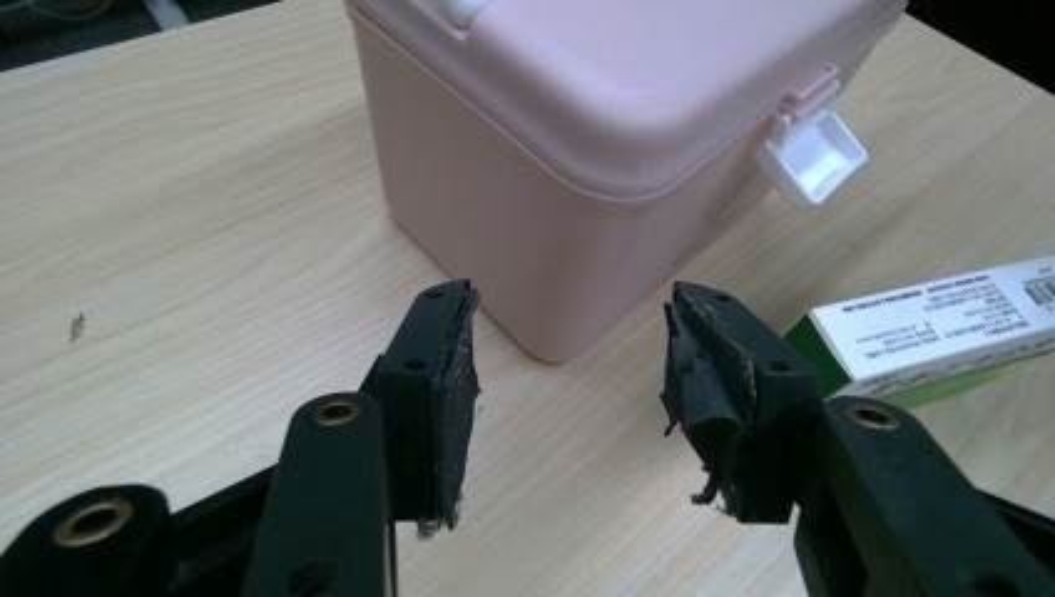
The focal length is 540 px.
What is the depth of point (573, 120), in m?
0.154
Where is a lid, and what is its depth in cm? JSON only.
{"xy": [625, 85], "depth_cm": 15.1}
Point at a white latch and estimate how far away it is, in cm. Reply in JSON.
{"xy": [812, 155], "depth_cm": 21.0}
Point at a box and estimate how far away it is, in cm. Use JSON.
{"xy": [576, 118], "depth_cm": 15.3}
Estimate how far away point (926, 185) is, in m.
0.376
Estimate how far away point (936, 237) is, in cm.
34.9
